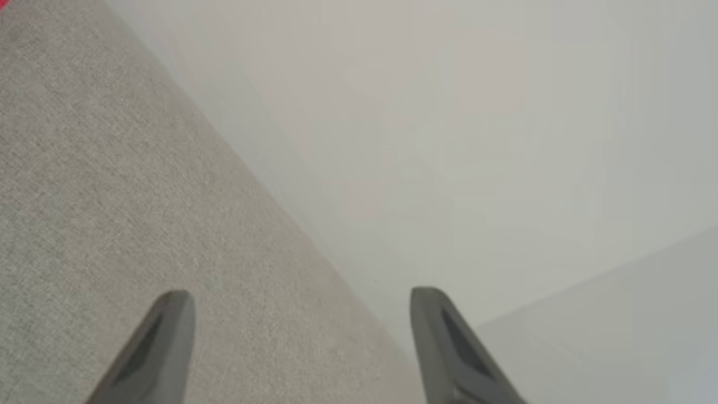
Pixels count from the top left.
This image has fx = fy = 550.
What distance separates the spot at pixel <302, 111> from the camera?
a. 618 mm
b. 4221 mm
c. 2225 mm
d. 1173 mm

a. 618 mm

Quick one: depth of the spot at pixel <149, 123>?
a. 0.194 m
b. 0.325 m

b. 0.325 m

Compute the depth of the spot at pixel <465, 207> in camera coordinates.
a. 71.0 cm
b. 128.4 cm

a. 71.0 cm

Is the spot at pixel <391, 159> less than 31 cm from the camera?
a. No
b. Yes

a. No

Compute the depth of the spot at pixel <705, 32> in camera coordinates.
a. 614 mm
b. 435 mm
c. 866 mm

a. 614 mm

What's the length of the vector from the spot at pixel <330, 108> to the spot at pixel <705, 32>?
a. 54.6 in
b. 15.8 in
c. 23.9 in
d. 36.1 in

b. 15.8 in

